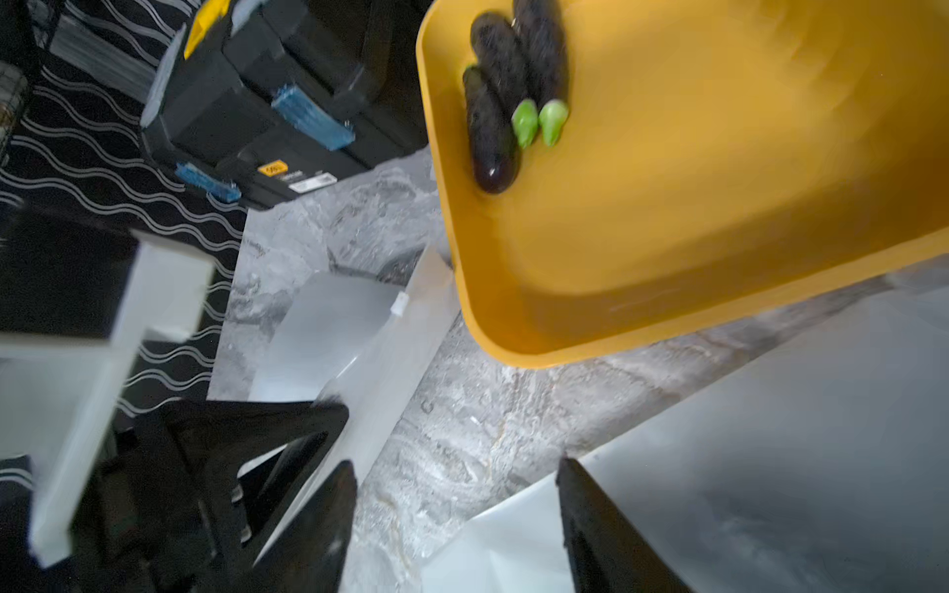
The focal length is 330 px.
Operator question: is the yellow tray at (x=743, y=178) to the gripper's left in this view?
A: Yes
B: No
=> B: No
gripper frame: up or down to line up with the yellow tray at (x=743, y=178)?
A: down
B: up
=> B: up
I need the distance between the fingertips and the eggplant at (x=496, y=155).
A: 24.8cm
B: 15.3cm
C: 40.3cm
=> A: 24.8cm
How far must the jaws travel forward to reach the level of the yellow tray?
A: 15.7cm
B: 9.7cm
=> A: 15.7cm
